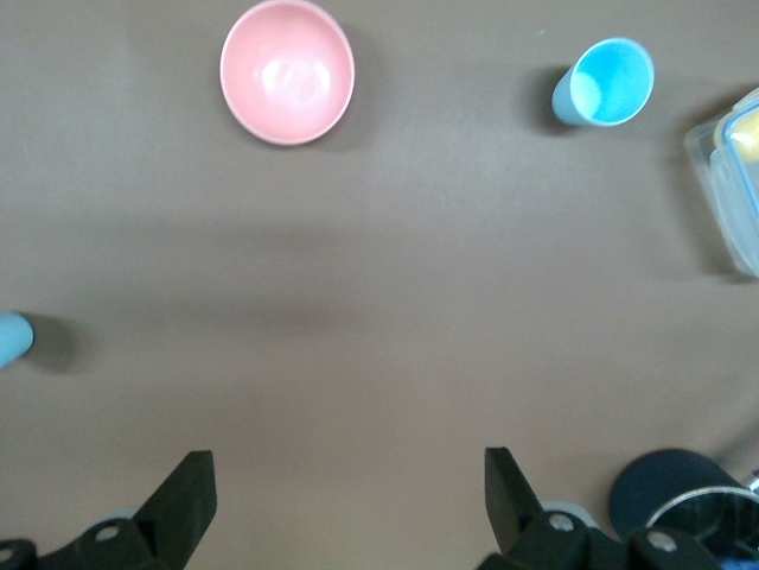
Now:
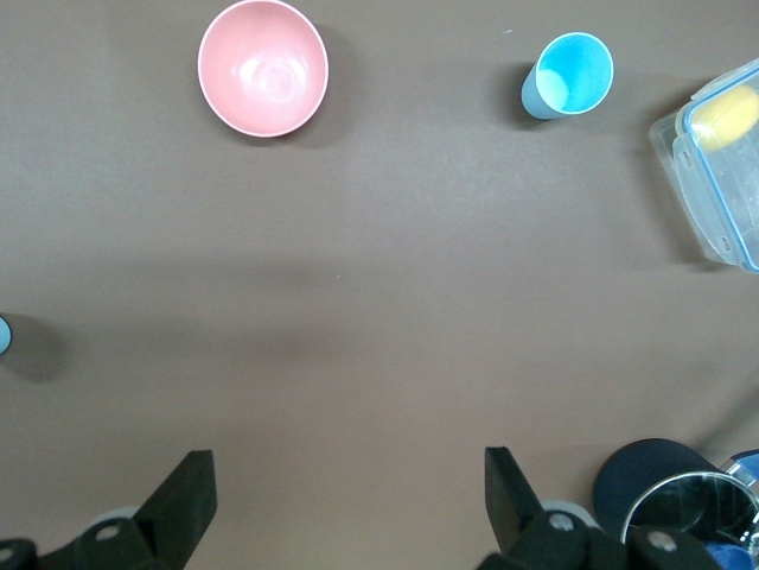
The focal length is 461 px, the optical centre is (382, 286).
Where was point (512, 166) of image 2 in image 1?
[540, 174]
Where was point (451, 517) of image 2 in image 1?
[466, 519]
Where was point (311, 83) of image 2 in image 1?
[335, 86]
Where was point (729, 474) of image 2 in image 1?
[750, 489]
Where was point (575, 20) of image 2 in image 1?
[615, 21]
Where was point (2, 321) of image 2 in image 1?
[25, 320]
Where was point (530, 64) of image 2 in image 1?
[564, 68]
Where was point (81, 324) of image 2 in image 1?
[103, 325]
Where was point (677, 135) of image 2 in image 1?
[716, 147]
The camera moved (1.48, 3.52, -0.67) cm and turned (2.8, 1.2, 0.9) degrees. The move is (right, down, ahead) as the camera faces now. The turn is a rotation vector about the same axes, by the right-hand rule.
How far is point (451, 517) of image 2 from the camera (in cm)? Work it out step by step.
Same point in image 1: (466, 519)
Lens distortion: small
Without the rotation = (466, 519) rotated by (-2.8, -1.2, -0.9) degrees = (462, 546)
Parallax in y = 546 − 517 = 29 px
Pixels from centre = 546 − 286 = 260 px
Depth = (focal length × move down − pixels from centre × move ahead) ÷ parallax = (461 × 3.52 − 260 × (-0.67)) ÷ 29 = (1622.72 − (-174.2)) ÷ 29 = 1796.92 ÷ 29 = 62.0 cm
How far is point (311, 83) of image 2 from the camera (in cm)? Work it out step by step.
Same point in image 1: (335, 86)
Lens distortion: small
Without the rotation = (335, 86) rotated by (-2.8, -1.2, -0.9) degrees = (323, 113)
Parallax in y = 113 − 83 = 30 px
Pixels from centre = 113 − 286 = -173 px
Depth = (focal length × move down − pixels from centre × move ahead) ÷ parallax = (461 × 3.52 − (-173) × (-0.67)) ÷ 30 = (1622.72 − 115.91) ÷ 30 = 1506.81 ÷ 30 = 50.2 cm
